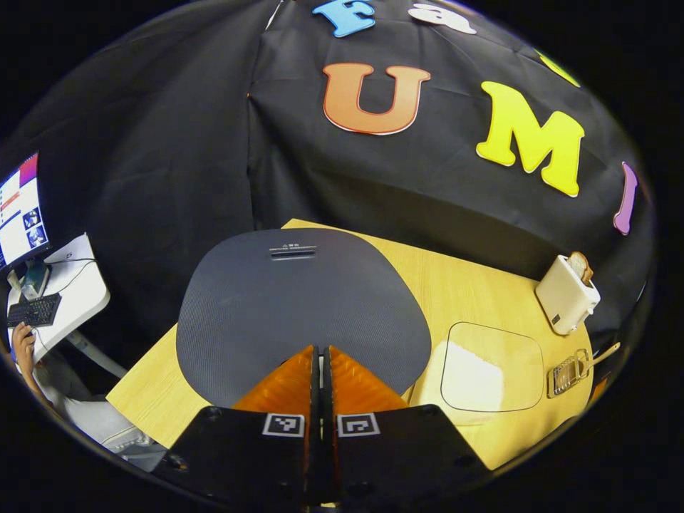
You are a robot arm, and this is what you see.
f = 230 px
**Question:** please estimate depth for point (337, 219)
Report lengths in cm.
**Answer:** 72.2

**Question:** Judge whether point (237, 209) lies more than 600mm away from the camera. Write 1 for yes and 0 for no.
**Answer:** 1

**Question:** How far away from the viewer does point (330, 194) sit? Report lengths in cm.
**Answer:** 67.8

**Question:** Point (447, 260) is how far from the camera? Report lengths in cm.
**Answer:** 63.2

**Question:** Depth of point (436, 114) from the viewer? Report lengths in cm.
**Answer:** 44.1

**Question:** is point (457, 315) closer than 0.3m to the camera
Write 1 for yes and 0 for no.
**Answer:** 0

